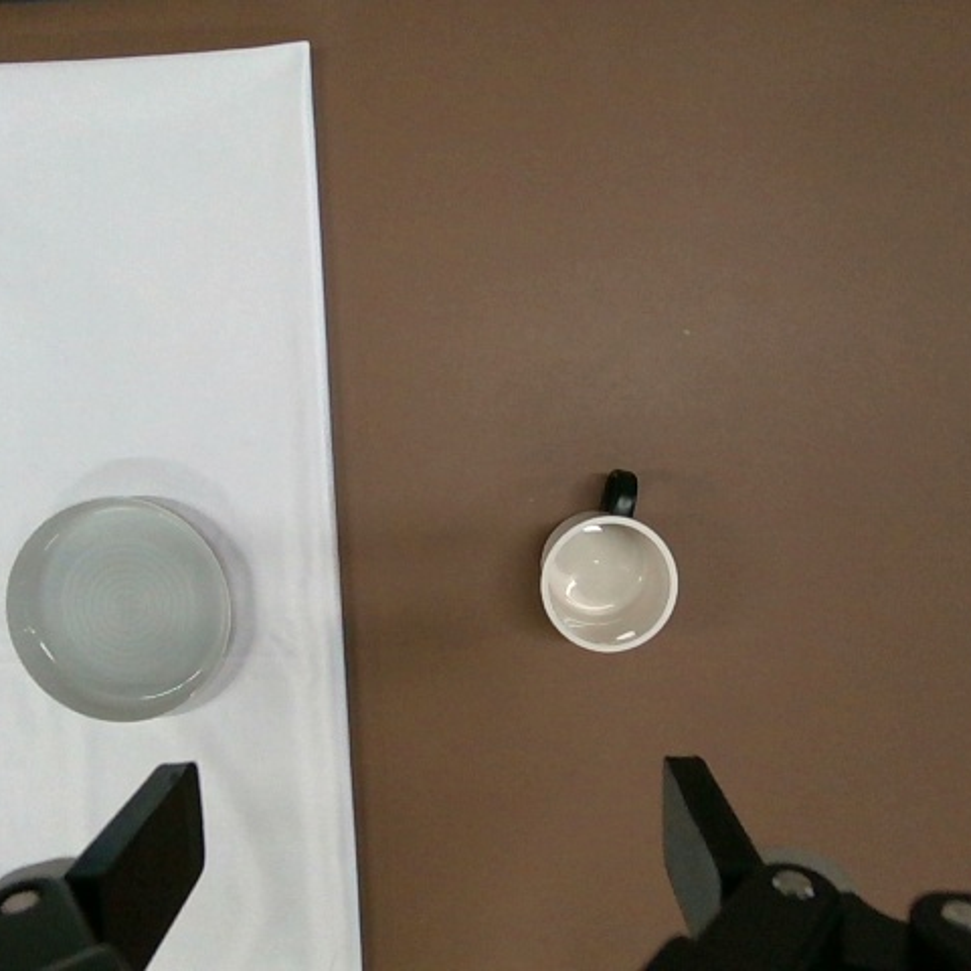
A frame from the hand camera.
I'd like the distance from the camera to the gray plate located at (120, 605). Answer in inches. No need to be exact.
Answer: around 25 inches
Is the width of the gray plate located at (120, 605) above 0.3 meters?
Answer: no
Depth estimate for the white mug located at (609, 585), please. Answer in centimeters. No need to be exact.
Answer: around 63 centimeters
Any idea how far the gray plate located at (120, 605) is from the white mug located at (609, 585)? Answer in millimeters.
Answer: around 400 millimeters
